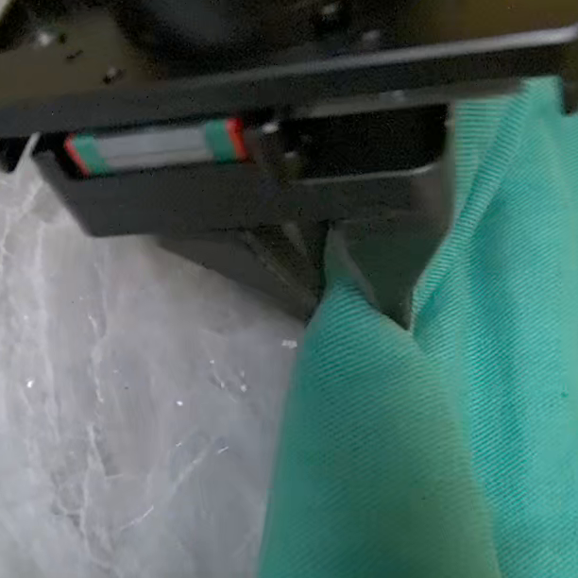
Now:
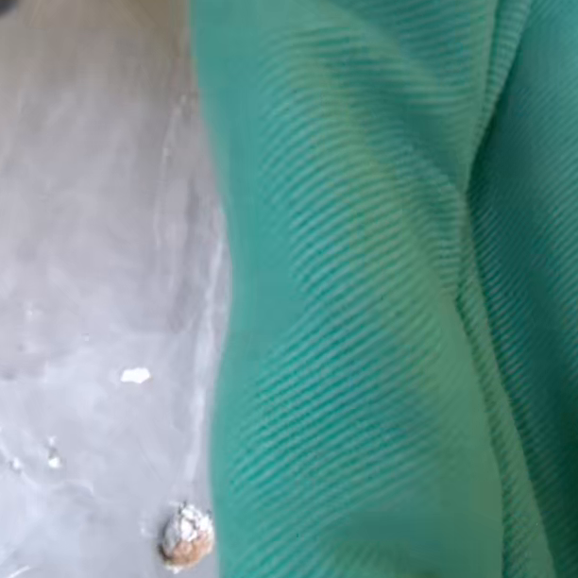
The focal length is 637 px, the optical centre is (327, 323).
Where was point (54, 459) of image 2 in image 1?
[238, 391]
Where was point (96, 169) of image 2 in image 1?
hidden
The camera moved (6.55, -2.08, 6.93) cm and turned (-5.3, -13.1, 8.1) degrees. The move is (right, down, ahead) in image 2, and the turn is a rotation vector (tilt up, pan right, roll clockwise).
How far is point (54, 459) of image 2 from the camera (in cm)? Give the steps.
Match in image 1: (238, 391)
Lens distortion: small, but non-square pixels can throw off triangulation
Estimated depth ≈ 11.1 cm
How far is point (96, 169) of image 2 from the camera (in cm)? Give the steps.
Match in image 1: hidden, so can't triangulate
Estimated depth ≈ 12.4 cm
